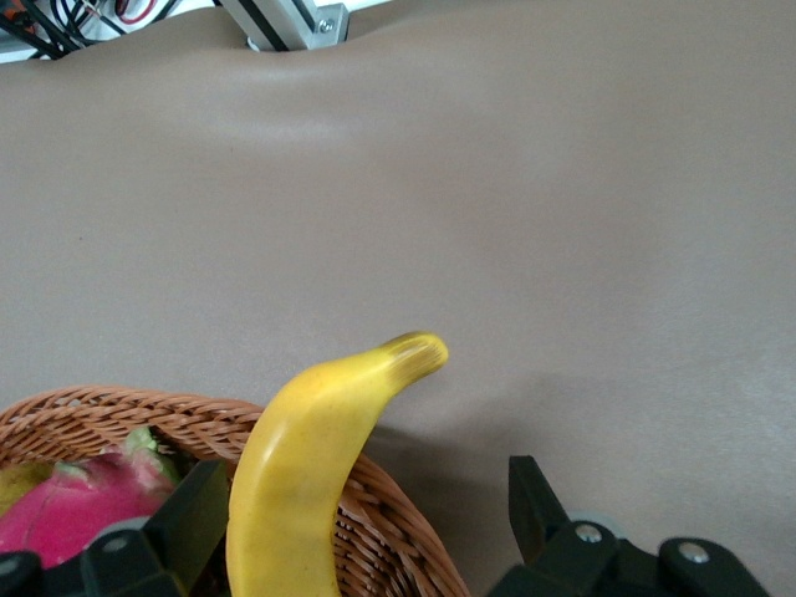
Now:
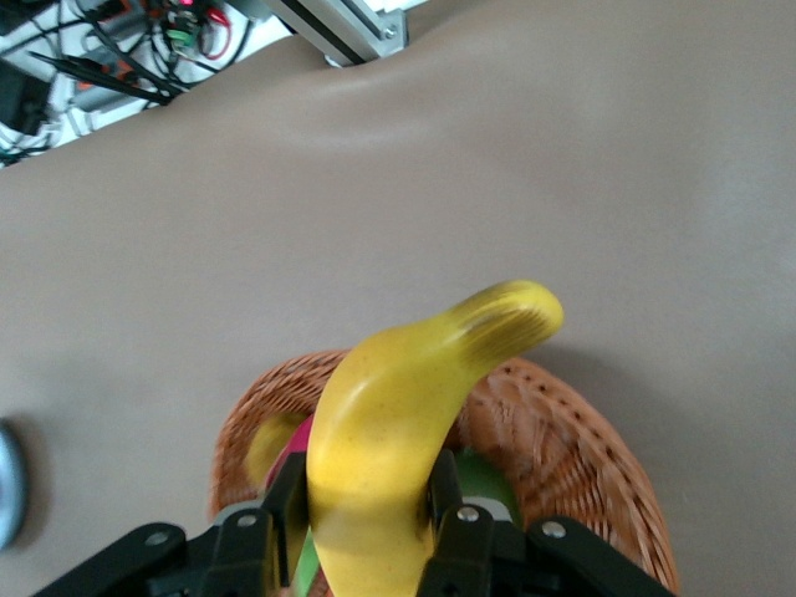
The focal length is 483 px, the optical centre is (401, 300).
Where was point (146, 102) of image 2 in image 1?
[36, 52]
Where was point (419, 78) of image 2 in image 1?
[347, 82]
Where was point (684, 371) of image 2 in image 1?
[603, 512]
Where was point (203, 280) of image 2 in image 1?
[29, 270]
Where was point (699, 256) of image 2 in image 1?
[642, 358]
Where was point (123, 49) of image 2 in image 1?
out of view
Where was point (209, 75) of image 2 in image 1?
[115, 36]
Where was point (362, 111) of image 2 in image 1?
[273, 106]
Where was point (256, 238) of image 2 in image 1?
[110, 231]
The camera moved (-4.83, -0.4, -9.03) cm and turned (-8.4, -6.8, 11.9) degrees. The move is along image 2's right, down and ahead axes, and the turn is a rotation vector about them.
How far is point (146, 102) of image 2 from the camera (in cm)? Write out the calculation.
Same point in image 1: (36, 52)
Lens distortion: small
Without the rotation = (36, 52) rotated by (8.4, 6.8, -11.9) degrees = (48, 59)
Shift in x = 48 - 146 = -98 px
Pixels from centre = 48 - 401 = -353 px
Depth = (focal length * move right - pixels from centre * move ahead) / shift = (483 * (-4.83) - (-353) * (-9.03)) / (-98) = (-2332.89 - 3187.59) / (-98) = -5520.48 / (-98) = 56.3 cm
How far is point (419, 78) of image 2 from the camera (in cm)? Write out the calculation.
Same point in image 1: (347, 82)
Lens distortion: small
Without the rotation = (347, 82) rotated by (8.4, 6.8, -11.9) degrees = (348, 5)
Shift in y = 5 - 78 = -73 px
Pixels from centre = 5 - 300 = -295 px
Depth = (focal length * move down - pixels from centre * move ahead) / shift = (483 * (-0.4) - (-295) * (-9.03)) / (-73) = (-193.2 - 2663.85) / (-73) = -2857.05 / (-73) = 39.1 cm
